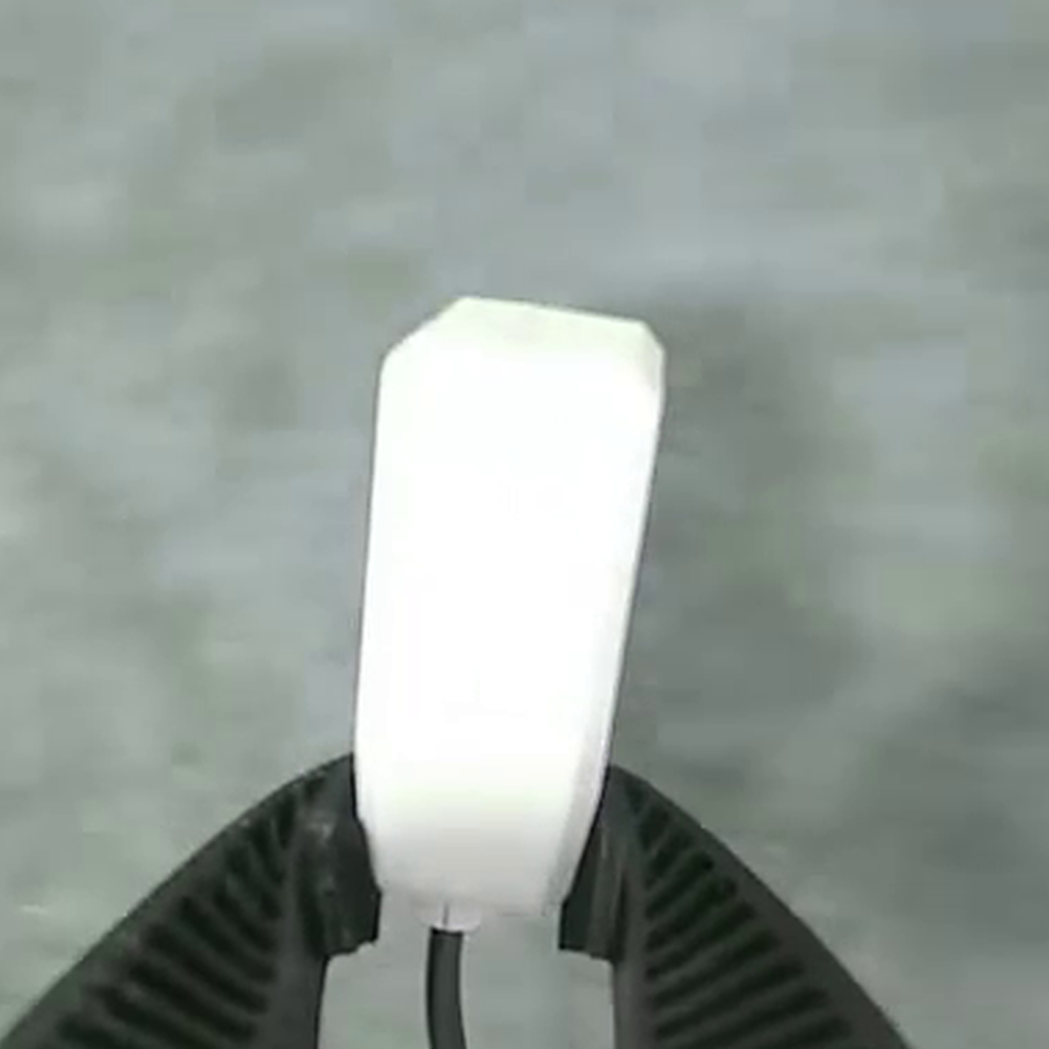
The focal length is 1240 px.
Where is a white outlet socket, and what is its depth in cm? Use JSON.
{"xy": [501, 608], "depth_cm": 11.1}
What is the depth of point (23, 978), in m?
0.156
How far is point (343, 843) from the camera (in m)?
0.115
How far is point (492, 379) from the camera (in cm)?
10.5
